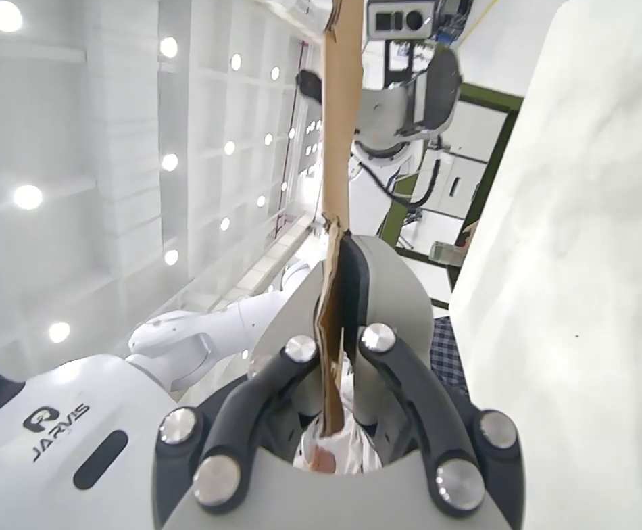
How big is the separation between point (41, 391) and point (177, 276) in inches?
200.36

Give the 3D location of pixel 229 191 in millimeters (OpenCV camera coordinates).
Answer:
(-1552, -1243, 5612)

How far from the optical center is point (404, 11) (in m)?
0.280

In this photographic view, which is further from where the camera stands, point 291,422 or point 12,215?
point 12,215

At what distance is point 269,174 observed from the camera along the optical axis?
6538mm

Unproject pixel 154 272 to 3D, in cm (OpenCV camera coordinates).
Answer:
(-234.7, 10.2, 474.8)

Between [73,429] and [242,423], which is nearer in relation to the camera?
[242,423]

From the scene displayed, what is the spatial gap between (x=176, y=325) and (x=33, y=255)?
158.41 inches

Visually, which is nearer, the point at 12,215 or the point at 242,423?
the point at 242,423

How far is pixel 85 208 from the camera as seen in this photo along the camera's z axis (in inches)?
152.39

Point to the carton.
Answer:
(342,138)

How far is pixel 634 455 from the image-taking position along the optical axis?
0.182 metres

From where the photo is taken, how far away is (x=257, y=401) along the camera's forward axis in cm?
7.4

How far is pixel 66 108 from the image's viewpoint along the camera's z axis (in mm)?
3410

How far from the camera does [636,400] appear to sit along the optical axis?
0.631 feet

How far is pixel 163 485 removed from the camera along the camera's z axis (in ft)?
0.210

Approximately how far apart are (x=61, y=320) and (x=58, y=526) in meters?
4.434

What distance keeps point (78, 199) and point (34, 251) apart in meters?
0.712
